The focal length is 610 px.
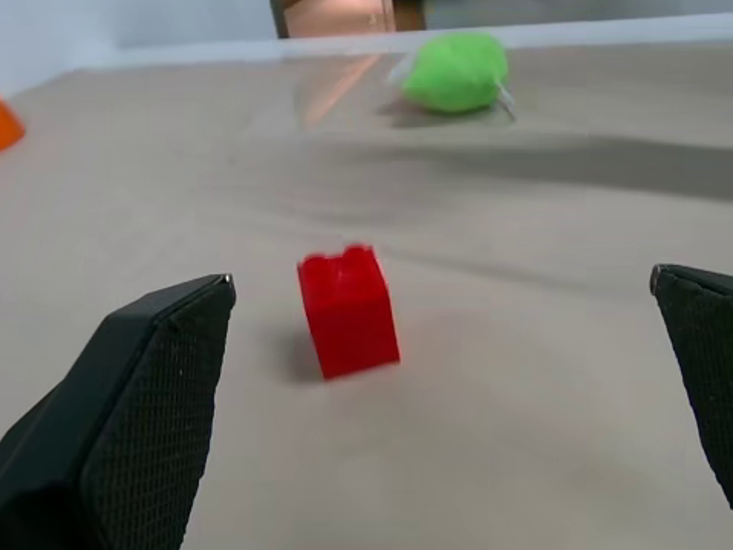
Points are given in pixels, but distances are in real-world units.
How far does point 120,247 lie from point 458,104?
0.782 ft

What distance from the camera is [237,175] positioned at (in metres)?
0.416

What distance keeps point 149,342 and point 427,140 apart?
36.6 cm

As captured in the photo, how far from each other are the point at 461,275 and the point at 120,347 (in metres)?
0.214

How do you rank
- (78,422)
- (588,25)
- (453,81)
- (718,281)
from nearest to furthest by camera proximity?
(78,422) < (718,281) < (453,81) < (588,25)

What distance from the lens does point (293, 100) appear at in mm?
531

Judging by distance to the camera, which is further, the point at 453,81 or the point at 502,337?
the point at 453,81

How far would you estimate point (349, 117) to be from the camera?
478 mm

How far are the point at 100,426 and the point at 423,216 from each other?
0.887ft

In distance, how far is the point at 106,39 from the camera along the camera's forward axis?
0.806 m

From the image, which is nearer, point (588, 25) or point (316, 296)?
point (316, 296)

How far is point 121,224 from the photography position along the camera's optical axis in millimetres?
381

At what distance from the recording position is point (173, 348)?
0.257 feet

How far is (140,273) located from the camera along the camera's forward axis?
0.326 meters

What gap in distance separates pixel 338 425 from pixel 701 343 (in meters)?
0.150

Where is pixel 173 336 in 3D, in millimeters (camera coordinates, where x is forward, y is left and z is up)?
(79, 25, -8)

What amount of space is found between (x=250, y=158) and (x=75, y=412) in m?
0.389

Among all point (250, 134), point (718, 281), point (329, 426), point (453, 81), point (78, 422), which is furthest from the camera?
point (250, 134)

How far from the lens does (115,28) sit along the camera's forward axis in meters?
0.814

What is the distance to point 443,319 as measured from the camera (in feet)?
0.830

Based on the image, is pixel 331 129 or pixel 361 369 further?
pixel 331 129

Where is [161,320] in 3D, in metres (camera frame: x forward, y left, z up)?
(0.077, 0.026, -0.006)

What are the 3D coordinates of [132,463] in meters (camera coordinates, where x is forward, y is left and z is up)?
(0.066, 0.025, -0.020)
